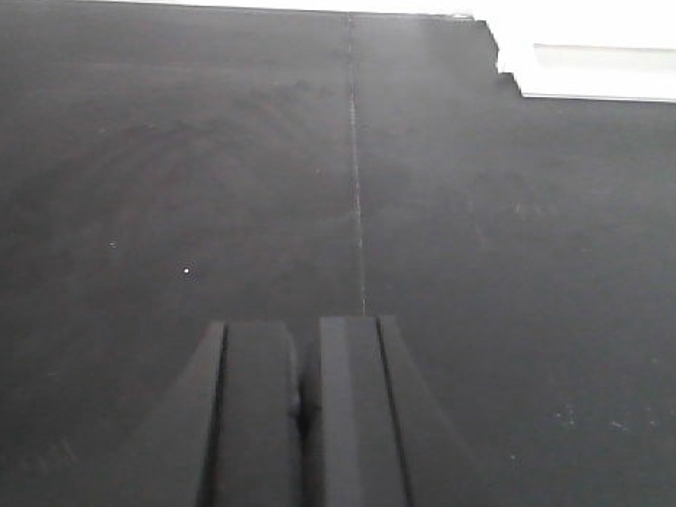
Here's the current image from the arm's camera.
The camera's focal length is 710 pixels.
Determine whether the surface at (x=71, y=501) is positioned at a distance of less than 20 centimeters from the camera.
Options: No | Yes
Yes
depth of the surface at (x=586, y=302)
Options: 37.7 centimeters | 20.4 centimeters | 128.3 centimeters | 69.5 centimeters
37.7 centimeters
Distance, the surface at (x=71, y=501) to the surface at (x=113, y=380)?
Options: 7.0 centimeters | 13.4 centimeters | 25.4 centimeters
25.4 centimeters
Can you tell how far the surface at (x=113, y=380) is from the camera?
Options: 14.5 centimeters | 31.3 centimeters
31.3 centimeters
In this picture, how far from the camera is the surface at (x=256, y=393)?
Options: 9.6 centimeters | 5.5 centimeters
9.6 centimeters
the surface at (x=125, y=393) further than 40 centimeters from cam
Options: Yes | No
No
